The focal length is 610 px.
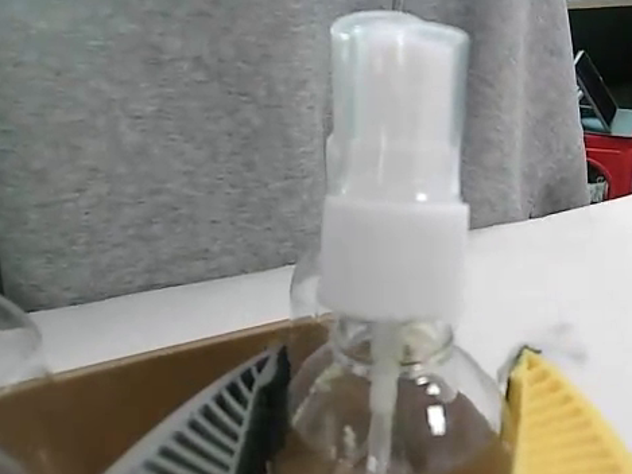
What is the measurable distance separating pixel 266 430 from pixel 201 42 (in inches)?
8.69

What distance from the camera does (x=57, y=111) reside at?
27.9 cm

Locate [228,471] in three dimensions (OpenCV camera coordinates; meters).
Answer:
(-0.012, 0.033, 0.087)

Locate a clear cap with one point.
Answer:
(398, 116)

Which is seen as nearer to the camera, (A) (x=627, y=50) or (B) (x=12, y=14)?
(B) (x=12, y=14)

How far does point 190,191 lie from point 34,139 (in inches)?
2.85

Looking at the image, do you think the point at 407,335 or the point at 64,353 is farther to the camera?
the point at 64,353

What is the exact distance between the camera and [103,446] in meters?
0.189

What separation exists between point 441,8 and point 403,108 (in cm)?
26.3

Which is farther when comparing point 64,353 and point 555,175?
point 555,175

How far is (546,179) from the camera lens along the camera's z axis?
375 mm

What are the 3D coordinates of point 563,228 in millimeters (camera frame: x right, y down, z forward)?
(129, -5, 313)

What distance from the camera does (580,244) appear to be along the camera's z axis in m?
0.299

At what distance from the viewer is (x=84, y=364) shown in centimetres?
25.7

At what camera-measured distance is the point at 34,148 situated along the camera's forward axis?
28.8 cm

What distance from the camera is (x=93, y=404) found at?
183 mm

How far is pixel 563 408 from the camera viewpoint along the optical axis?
91 mm

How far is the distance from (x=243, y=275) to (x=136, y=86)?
101mm
